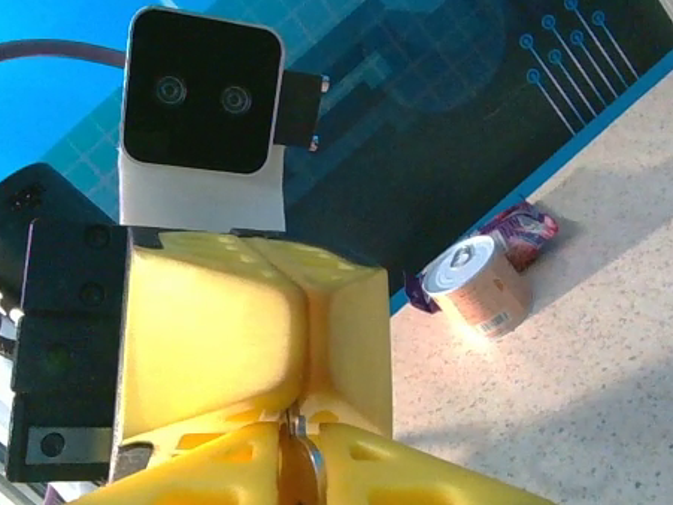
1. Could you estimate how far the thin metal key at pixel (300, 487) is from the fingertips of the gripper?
About 15 millimetres.
